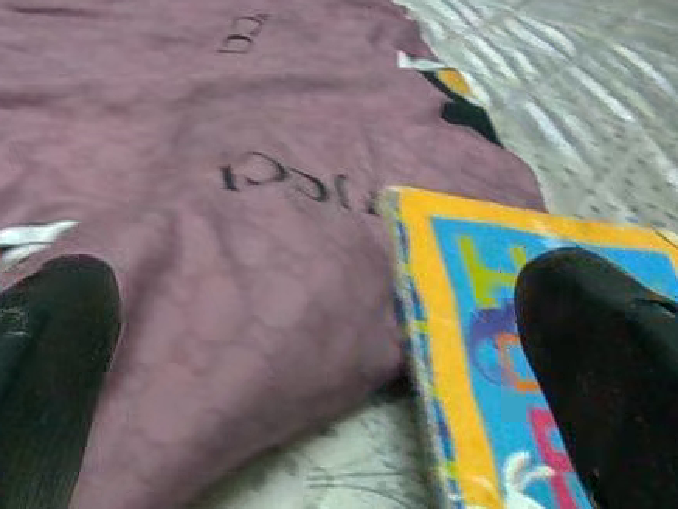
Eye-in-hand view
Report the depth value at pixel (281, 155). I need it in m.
0.285
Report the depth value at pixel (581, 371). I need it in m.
0.087
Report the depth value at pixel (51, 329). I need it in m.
0.071
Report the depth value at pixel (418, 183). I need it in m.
0.316
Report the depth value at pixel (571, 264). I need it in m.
0.094
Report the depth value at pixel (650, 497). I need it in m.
0.073
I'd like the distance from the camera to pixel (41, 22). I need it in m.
0.449
